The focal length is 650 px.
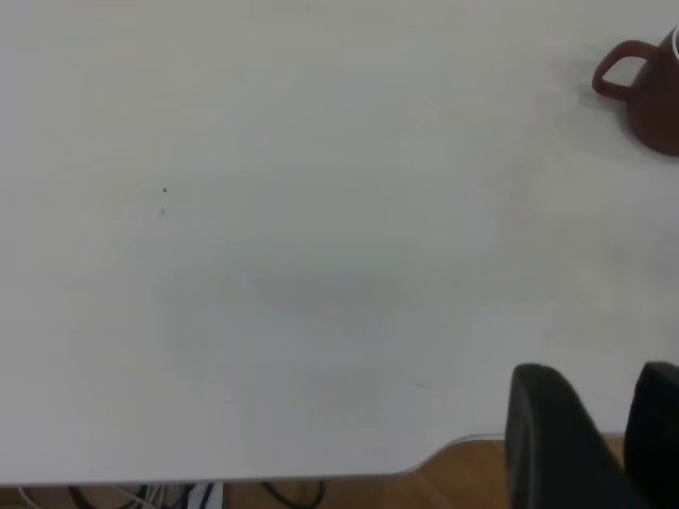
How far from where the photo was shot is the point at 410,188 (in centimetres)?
55.9

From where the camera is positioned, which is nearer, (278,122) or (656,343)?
(656,343)

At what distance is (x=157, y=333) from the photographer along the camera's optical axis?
1.655 feet

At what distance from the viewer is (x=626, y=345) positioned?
49.4 cm

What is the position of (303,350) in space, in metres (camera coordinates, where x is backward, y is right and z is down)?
(-0.496, -0.033, 0.068)

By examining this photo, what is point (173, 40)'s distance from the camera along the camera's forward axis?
2.094 feet

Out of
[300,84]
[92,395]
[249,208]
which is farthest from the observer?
[300,84]

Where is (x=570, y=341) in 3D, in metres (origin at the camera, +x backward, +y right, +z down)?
(-0.496, 0.169, 0.061)

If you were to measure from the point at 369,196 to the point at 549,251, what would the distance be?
0.154 meters

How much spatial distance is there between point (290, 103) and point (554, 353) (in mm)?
320

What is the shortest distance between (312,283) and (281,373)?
0.077 m

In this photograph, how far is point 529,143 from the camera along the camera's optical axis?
1.894 feet

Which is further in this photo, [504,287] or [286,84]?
[286,84]

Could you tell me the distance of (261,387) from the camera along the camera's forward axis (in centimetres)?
48.4

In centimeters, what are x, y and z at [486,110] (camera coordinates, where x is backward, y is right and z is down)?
(-59.4, 12.7, -13.8)

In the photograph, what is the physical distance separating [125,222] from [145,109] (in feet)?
0.390

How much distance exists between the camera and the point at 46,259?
0.535 m

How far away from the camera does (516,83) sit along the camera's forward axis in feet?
1.994

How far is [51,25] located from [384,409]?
500 millimetres

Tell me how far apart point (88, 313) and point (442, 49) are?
0.400 meters

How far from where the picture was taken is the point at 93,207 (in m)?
0.556

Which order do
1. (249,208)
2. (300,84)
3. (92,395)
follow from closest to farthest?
(92,395) → (249,208) → (300,84)

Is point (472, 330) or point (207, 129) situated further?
point (207, 129)
